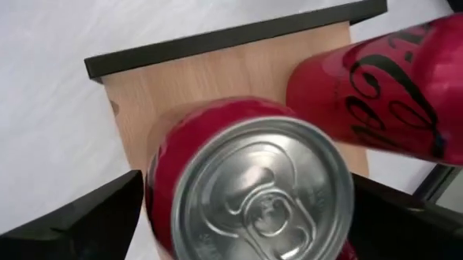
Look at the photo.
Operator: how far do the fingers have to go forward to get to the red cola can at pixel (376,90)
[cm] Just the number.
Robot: 2.8
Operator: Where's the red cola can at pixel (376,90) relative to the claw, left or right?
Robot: right
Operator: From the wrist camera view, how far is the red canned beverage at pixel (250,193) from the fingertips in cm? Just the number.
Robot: 3.6
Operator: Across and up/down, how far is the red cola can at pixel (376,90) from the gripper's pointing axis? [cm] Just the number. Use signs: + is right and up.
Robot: (7.0, 3.6)
